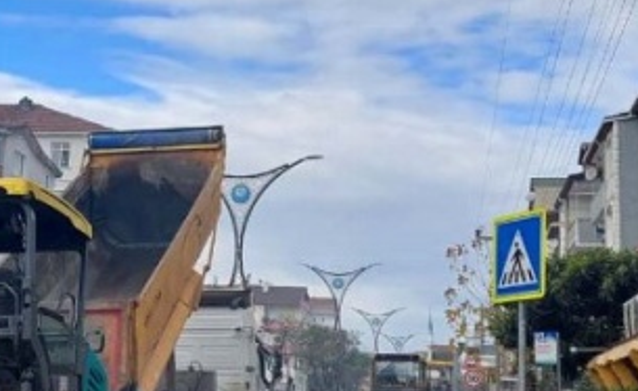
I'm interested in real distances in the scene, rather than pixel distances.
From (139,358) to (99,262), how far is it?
4.03ft

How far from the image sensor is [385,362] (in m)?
42.9

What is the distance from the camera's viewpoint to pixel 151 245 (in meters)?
14.3

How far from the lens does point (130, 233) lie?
14.5 meters

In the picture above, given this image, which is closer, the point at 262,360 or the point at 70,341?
the point at 70,341

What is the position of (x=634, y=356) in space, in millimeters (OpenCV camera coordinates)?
(4260, 2185, 17178)

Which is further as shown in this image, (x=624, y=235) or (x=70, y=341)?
(x=624, y=235)

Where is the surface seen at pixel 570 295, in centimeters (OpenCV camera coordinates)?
(612, 247, 3098)

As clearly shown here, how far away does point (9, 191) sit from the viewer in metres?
9.99

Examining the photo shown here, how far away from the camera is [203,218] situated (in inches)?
601

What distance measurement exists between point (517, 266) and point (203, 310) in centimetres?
1443

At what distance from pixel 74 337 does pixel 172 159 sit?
4.53m

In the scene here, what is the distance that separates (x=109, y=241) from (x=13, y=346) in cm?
431

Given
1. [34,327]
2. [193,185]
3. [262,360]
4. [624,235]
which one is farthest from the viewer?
[624,235]

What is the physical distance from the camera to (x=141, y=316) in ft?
43.7

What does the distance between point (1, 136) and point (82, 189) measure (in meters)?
48.0

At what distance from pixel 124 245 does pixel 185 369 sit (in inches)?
283

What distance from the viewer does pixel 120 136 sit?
50.5 feet

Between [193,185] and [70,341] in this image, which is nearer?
[70,341]

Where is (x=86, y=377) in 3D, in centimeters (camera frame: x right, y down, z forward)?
(-214, 168, 1129)

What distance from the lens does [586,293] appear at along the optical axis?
31.2 meters

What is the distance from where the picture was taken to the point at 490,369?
178 ft

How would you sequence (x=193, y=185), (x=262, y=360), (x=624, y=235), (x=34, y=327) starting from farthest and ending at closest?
(x=624, y=235) > (x=262, y=360) > (x=193, y=185) > (x=34, y=327)
